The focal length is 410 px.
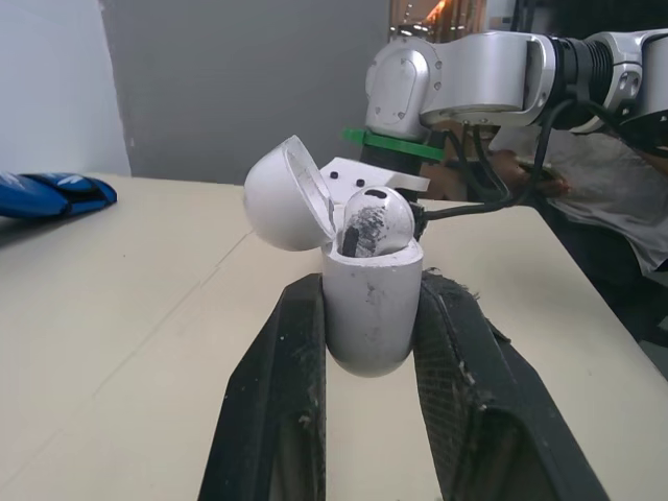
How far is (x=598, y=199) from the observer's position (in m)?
1.03

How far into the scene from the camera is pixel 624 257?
3.327 ft

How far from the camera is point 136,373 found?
0.891ft

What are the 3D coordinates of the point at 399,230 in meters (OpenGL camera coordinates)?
(0.013, 0.004, -0.080)

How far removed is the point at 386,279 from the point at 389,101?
0.23 metres

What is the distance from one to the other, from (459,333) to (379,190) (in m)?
0.03

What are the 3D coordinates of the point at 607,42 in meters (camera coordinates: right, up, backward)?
(0.175, 0.133, -0.260)

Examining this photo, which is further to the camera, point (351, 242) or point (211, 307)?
point (211, 307)

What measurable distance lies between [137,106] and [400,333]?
2.750 feet

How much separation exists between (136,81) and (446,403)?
2.802 ft

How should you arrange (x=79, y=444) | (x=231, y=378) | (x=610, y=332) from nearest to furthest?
(x=231, y=378)
(x=79, y=444)
(x=610, y=332)

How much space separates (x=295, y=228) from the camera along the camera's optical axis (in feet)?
0.25

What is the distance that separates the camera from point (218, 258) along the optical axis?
42.9 centimetres

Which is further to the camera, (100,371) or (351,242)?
(100,371)

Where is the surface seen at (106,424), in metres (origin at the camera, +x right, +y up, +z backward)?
(-0.130, -0.100, -0.233)

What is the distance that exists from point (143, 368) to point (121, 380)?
0.58 inches

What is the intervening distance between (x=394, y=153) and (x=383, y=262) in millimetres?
224

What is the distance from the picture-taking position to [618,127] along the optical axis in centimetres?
26.8

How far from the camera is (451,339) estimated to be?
0.224 feet

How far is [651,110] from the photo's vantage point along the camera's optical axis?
0.25 metres

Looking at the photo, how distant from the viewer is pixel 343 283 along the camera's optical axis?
0.254 feet

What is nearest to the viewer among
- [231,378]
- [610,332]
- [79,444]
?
[231,378]
